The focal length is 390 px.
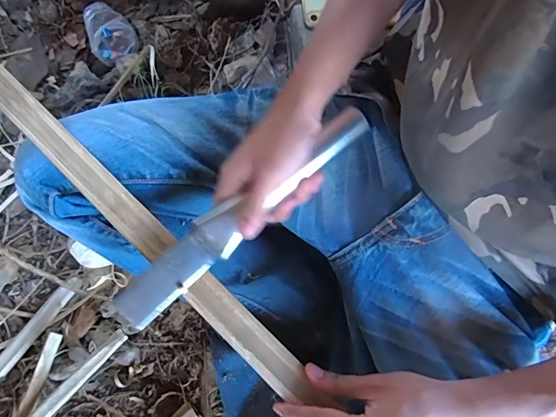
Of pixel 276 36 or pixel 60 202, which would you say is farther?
pixel 276 36

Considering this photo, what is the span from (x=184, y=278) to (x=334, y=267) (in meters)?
0.145

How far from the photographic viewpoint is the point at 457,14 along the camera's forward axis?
0.266 meters

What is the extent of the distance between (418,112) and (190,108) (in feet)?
0.714

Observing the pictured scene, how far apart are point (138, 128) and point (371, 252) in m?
0.252

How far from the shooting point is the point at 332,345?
43.5 cm

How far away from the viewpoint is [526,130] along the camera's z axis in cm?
27.8

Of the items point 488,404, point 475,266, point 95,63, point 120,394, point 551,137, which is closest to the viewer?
point 551,137

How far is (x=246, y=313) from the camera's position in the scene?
0.350 m

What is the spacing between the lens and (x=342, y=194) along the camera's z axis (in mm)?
387

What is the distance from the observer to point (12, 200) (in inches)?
21.83

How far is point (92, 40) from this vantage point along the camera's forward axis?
60.7 cm

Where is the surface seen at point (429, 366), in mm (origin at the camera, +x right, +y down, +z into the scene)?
(134, 141, 358)

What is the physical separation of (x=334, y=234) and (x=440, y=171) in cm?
11.8

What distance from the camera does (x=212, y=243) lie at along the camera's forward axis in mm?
338

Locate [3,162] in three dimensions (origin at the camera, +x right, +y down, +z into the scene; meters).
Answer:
(-0.433, -0.073, 0.583)

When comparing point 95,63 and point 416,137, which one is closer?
point 416,137

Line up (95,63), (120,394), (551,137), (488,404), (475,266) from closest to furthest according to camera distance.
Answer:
(551,137) → (488,404) → (475,266) → (120,394) → (95,63)

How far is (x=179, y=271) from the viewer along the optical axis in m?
0.338

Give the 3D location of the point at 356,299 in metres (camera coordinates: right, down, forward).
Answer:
(0.074, 0.087, 0.375)

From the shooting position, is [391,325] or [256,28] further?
[256,28]

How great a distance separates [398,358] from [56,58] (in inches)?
26.28

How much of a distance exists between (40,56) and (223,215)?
51.5 centimetres
